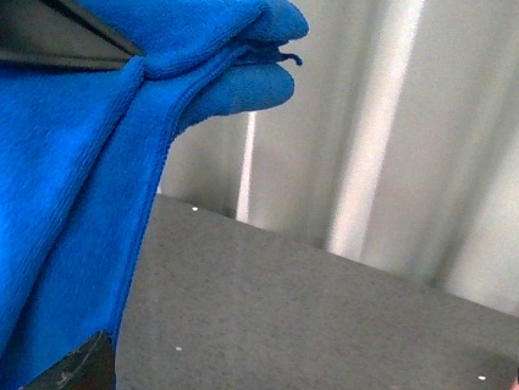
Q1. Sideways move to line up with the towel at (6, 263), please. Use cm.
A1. 11.5cm left

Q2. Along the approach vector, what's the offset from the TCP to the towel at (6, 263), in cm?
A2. 8.8cm

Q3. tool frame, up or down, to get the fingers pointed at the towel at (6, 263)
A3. down

